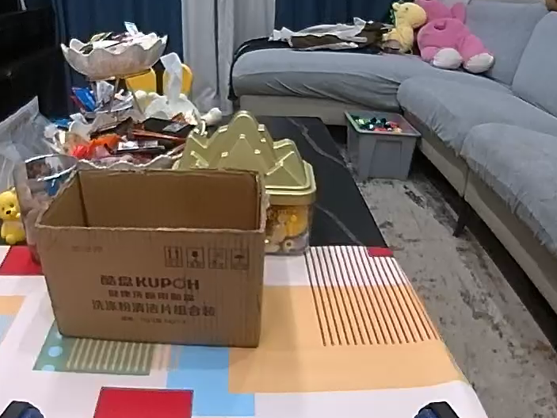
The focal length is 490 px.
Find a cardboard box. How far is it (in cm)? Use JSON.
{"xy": [162, 253], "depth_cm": 47.3}
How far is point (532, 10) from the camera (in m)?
1.825
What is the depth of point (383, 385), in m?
0.487
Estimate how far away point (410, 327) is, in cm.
56.6
